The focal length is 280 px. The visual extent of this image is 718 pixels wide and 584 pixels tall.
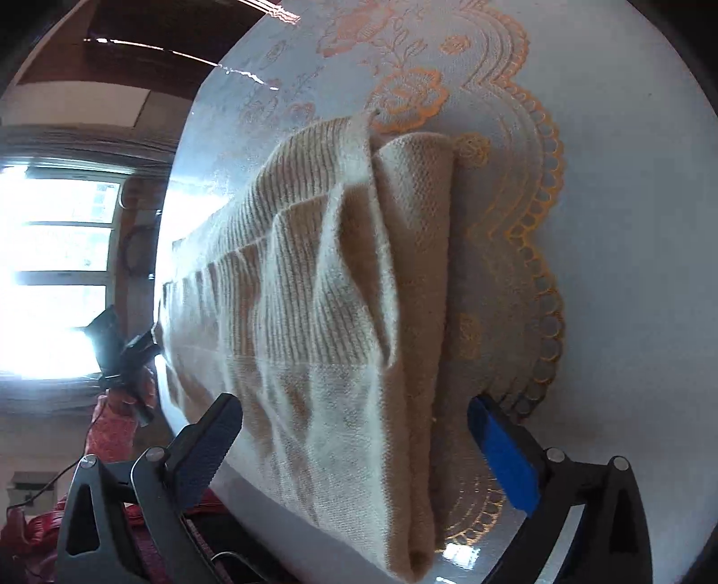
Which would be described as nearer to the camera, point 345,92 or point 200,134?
point 345,92

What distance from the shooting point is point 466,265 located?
12.3cm

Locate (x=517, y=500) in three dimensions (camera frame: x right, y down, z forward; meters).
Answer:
(0.058, 0.065, 0.068)

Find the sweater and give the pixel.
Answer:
[322, 323]

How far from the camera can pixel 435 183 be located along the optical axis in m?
0.113

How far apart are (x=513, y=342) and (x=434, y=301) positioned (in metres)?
0.042

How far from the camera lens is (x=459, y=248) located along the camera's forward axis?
12.5 centimetres

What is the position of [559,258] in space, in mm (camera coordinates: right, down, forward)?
(90, -25, 94)

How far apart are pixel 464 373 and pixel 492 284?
0.148ft

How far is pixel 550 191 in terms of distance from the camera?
9.2 centimetres

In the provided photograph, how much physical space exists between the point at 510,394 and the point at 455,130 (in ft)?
0.458

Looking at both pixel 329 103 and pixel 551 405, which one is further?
pixel 329 103

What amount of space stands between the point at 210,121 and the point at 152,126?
2437 millimetres

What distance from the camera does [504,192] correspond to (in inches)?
4.22

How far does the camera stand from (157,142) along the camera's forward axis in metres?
1.629

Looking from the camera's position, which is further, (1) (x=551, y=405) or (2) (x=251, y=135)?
(2) (x=251, y=135)

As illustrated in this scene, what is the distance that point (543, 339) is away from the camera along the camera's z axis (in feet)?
0.332

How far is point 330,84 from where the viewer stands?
18.1 centimetres
